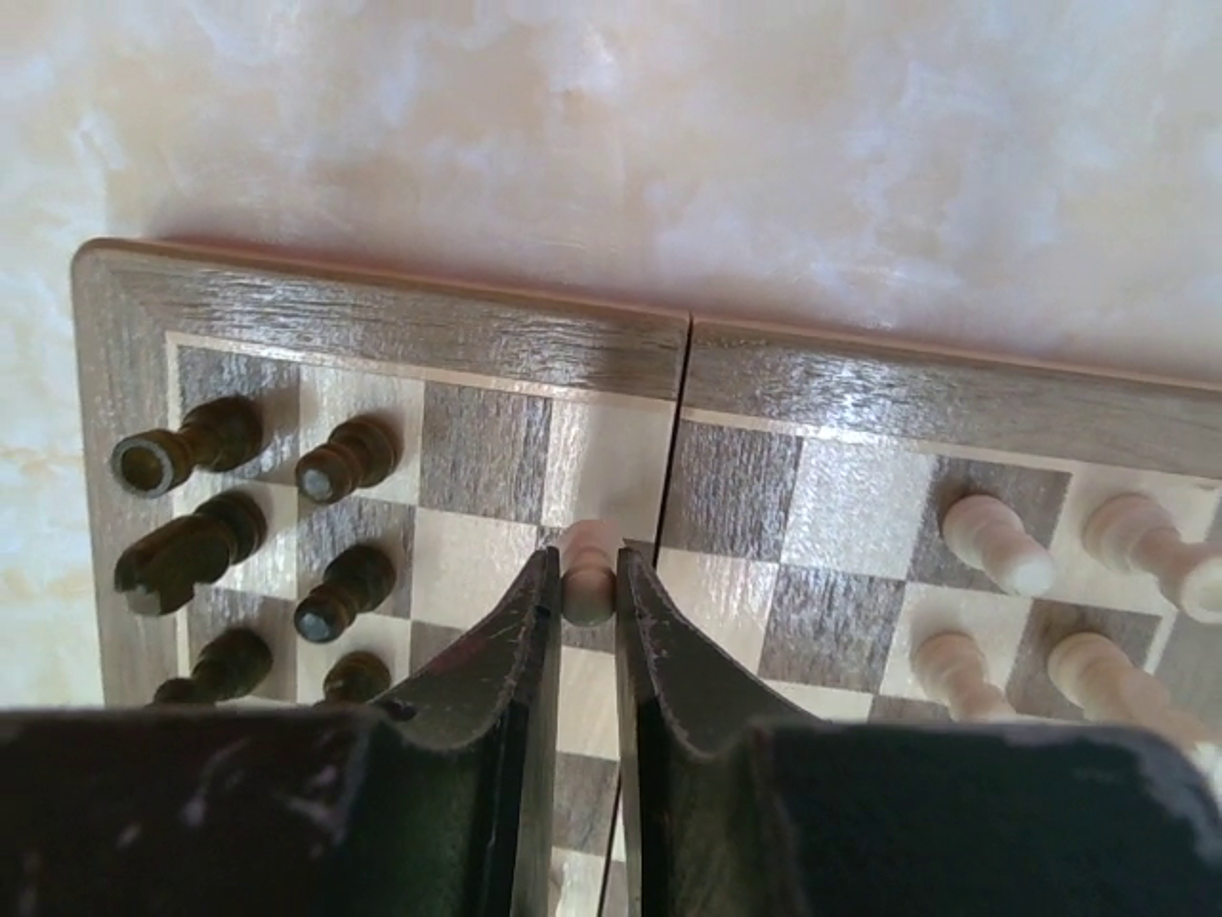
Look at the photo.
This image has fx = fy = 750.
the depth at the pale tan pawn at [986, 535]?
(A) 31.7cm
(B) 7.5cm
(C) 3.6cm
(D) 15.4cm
(D) 15.4cm

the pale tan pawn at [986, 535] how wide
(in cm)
1.2cm

